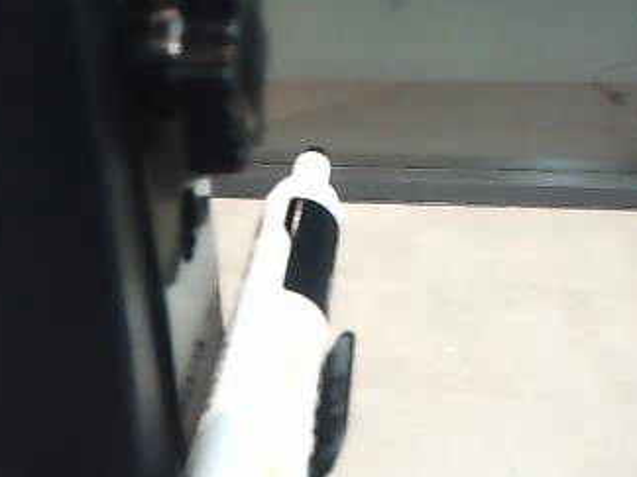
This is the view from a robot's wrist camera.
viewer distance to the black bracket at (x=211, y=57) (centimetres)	8.5
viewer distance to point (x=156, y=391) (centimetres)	10.1
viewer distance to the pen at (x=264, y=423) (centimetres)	11.0
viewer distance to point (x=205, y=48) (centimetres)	8.5
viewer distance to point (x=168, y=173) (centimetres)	9.6
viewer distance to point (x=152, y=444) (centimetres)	10.2
